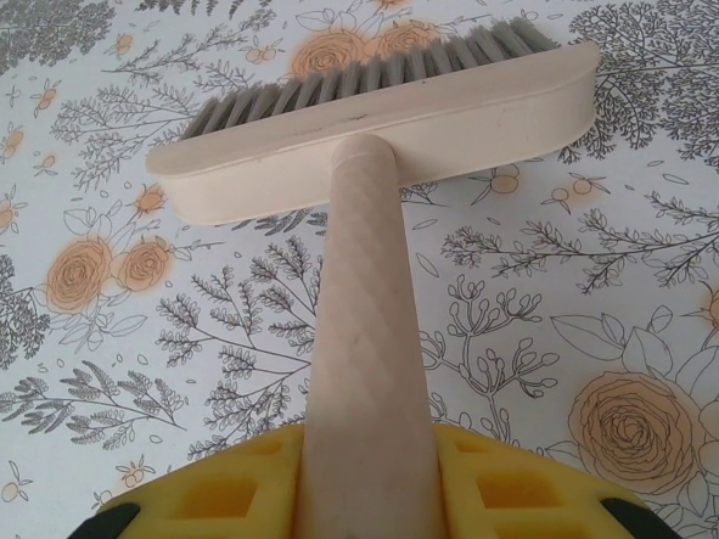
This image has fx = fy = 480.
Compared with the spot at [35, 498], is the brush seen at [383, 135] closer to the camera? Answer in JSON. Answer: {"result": true}
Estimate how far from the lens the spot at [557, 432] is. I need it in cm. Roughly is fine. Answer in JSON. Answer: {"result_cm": 16}
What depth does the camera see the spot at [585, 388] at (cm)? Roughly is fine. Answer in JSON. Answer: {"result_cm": 16}
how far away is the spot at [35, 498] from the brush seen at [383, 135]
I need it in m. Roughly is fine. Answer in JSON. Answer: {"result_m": 0.21}
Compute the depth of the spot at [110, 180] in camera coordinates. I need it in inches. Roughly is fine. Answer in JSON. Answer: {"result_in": 11}
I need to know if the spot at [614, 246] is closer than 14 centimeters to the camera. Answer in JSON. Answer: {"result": false}
